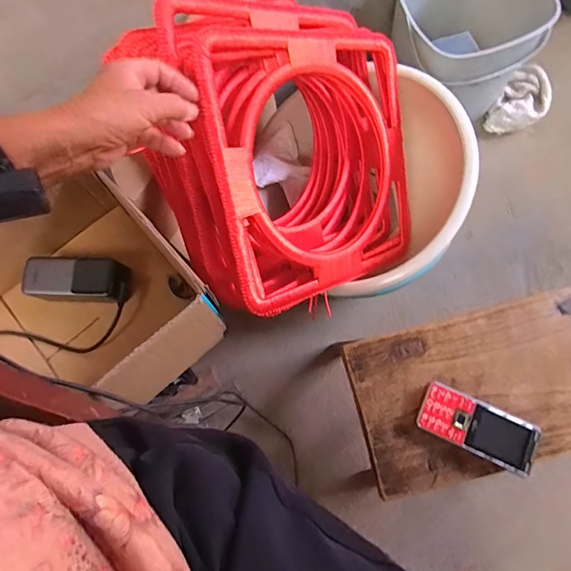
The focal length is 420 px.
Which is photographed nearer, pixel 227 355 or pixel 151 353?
pixel 151 353

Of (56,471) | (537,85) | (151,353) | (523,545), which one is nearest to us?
(56,471)

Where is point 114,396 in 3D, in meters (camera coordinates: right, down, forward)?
(-0.183, 0.119, 0.447)

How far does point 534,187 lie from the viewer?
2.889 ft

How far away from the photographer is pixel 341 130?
0.666 metres

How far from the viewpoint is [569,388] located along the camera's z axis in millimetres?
481

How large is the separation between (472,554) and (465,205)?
1.913 feet

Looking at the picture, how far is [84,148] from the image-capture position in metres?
0.338

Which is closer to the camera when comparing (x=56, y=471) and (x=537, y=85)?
(x=56, y=471)

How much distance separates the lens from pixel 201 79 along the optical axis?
1.479 ft

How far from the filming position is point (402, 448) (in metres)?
0.469

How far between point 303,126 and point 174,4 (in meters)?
0.347

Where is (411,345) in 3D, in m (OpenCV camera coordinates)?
(0.151, 0.072, 0.500)

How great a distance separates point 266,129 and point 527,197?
56.5 centimetres

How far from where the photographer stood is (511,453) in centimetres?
44.2

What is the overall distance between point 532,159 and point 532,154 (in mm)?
12

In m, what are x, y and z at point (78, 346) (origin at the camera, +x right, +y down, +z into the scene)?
(-0.299, 0.088, 0.602)

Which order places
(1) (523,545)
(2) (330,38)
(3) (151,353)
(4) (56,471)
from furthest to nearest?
(1) (523,545), (2) (330,38), (3) (151,353), (4) (56,471)

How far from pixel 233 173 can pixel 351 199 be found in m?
0.261

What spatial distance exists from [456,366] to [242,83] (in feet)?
1.435

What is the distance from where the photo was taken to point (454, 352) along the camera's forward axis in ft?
1.627

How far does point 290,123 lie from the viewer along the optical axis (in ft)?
2.390

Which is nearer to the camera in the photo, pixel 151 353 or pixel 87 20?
pixel 151 353
